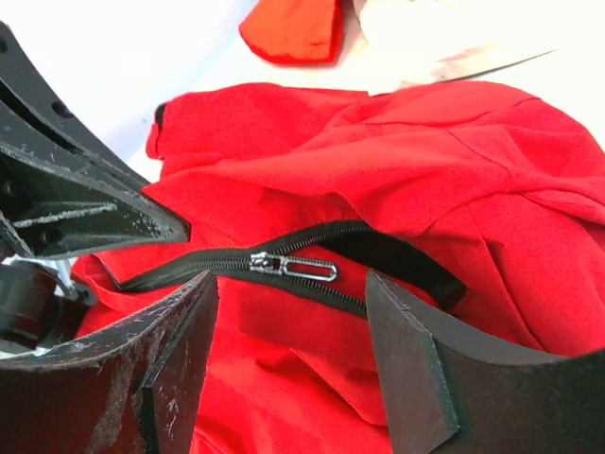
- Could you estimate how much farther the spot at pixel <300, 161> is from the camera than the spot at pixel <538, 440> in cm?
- 10.3 cm.
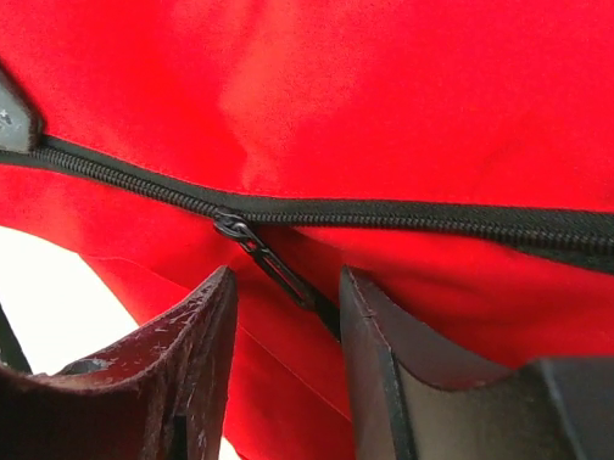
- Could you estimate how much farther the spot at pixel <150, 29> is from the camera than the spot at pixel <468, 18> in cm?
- 2.9 cm.
